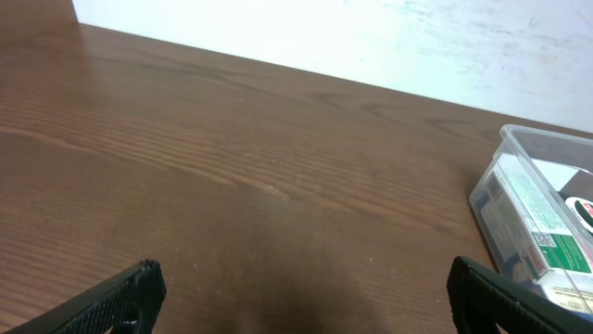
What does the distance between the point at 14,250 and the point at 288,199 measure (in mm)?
238

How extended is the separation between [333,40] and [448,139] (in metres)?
0.273

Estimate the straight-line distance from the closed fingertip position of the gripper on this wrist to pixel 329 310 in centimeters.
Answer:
17.1

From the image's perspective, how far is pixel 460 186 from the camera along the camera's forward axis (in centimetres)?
39.3

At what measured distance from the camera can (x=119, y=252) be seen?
0.252m

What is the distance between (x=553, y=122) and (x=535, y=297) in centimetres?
69.6

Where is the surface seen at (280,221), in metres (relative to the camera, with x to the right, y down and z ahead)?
(-0.019, 0.054, 0.305)

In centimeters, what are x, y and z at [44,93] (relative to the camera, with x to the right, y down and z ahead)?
(-35.0, -10.3, 41.0)

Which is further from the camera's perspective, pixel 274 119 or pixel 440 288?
pixel 274 119

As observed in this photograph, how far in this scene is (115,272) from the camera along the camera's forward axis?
0.785ft

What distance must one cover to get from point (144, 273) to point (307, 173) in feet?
0.946

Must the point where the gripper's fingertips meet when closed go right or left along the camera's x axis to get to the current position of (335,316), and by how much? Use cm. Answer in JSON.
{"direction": "right", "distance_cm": 3.0}

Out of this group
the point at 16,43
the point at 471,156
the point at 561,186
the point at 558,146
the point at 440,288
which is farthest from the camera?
the point at 16,43

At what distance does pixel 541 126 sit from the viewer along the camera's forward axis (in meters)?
0.573

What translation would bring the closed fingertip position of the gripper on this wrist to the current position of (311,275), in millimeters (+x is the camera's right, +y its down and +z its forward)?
(12, 61, 170)

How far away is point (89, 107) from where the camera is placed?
0.400m

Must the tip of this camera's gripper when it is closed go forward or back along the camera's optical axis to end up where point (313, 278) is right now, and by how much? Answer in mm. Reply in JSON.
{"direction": "forward", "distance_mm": 167}

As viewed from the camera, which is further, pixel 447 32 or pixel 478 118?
pixel 478 118

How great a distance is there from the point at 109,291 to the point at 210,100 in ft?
1.382

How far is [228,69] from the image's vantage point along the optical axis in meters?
0.552

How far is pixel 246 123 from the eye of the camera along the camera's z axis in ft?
1.399

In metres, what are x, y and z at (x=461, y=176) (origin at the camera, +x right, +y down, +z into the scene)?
(0.223, 0.012, 0.410)

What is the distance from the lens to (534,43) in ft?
1.663

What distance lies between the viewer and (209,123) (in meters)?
0.412

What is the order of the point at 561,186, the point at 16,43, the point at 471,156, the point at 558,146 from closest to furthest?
the point at 558,146 < the point at 561,186 < the point at 471,156 < the point at 16,43

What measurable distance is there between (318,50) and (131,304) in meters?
0.566
